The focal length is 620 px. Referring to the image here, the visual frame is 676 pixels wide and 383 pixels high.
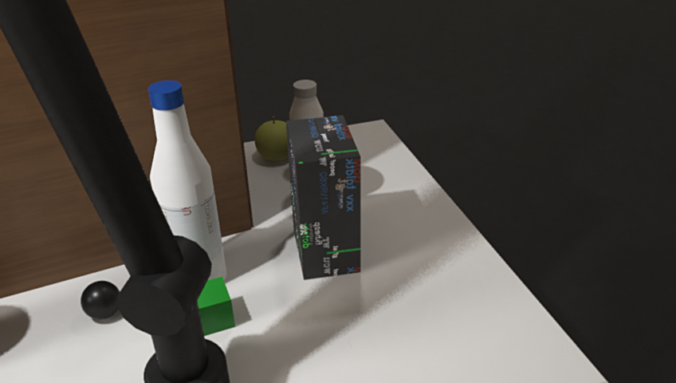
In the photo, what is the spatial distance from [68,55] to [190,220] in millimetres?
265

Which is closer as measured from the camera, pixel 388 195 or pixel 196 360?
pixel 196 360

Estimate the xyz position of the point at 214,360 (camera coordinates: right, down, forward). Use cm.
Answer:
(-11.0, 15.1, 55.6)

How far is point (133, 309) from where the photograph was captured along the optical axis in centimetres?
47.9

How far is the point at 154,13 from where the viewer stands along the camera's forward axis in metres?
0.598

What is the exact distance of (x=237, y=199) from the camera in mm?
745

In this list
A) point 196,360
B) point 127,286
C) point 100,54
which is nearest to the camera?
point 127,286

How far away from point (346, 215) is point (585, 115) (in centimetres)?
223.4

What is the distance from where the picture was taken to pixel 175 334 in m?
0.504

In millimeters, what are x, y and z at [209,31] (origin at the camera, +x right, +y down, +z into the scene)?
(-130, -162, 629)

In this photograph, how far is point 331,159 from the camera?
617 mm

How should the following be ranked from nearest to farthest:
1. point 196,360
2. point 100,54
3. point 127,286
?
1. point 127,286
2. point 196,360
3. point 100,54

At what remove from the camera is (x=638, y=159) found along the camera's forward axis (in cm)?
229.8

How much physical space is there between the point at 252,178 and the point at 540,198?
57.74 inches

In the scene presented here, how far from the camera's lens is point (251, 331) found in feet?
2.073

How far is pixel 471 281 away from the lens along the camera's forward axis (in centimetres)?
68.9

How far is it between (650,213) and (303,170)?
5.742 feet

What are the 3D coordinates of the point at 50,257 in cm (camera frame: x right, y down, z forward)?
(-31.4, 7.2, 68.0)

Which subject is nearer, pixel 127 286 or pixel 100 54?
pixel 127 286

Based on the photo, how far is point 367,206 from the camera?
0.814 metres

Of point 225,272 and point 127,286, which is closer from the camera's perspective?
point 127,286

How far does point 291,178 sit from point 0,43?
0.313m

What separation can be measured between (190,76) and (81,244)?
225mm
